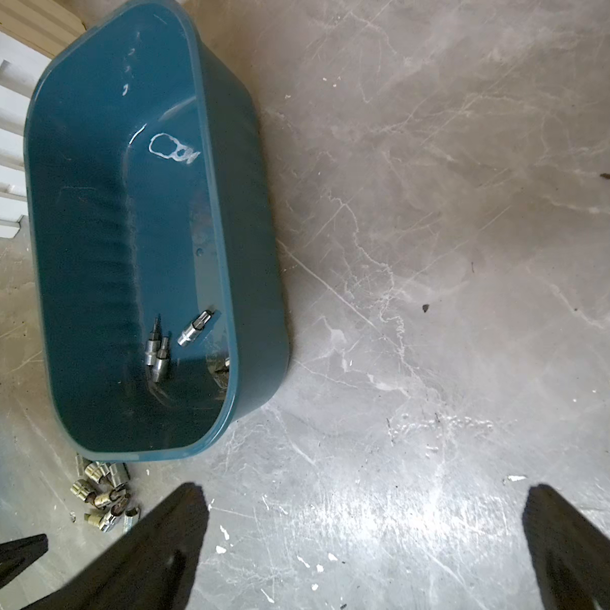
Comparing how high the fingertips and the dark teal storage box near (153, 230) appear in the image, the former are lower.
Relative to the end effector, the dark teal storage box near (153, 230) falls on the left.
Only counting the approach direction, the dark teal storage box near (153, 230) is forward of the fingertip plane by 215 millimetres.
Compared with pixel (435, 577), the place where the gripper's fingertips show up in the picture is higher.
